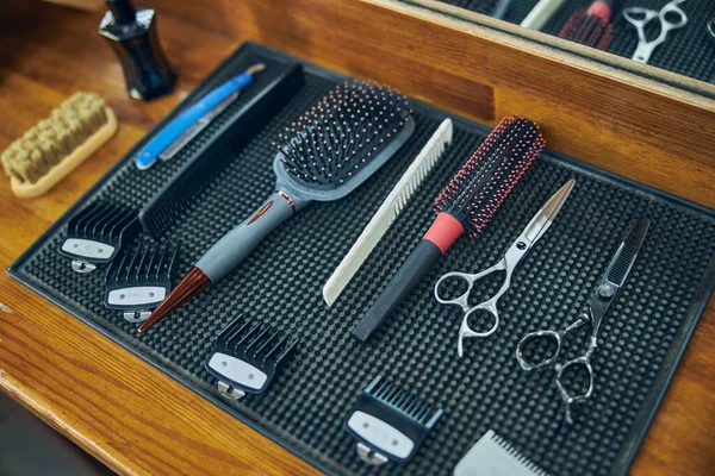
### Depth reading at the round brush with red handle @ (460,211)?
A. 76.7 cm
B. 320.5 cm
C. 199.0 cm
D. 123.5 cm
A.

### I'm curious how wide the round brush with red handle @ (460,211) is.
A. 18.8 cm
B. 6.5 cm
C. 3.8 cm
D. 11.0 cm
C.

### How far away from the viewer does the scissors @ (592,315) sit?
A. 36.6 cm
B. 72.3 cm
B.

